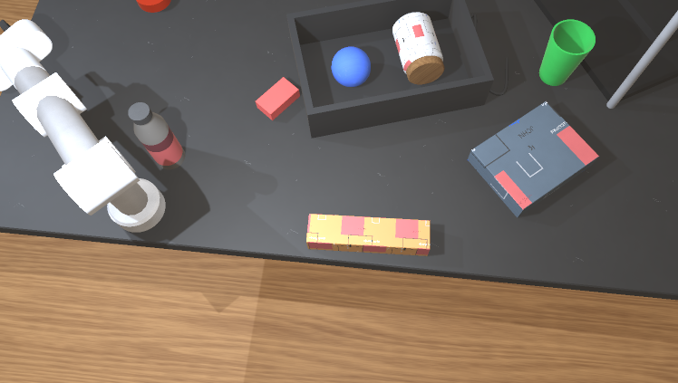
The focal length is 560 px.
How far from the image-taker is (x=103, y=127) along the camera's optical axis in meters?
0.955

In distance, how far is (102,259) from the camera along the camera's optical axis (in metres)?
1.612

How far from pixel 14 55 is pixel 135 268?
89.6cm

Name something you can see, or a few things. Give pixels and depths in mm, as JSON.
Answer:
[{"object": "bottle", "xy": [156, 136], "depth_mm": 826}, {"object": "box", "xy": [532, 158], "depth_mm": 863}, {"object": "ball", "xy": [351, 66], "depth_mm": 909}]

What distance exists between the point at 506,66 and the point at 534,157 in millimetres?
197

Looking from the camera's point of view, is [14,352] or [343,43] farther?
[14,352]

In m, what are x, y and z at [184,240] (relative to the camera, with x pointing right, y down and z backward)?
(-0.239, 0.076, -0.870)

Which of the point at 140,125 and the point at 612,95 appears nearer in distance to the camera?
the point at 140,125

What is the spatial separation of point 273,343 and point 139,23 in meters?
0.875

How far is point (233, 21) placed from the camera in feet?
3.389

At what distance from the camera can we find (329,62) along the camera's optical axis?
3.236 feet

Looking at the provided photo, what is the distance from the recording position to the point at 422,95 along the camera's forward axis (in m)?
0.877

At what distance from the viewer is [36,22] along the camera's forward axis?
41.22 inches

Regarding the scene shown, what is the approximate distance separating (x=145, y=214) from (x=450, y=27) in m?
0.615

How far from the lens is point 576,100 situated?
3.094ft

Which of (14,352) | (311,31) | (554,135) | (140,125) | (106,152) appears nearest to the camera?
(106,152)

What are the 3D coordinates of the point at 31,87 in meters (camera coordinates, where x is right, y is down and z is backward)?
(-0.412, -0.140, -0.763)

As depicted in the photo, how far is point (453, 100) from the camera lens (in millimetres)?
909
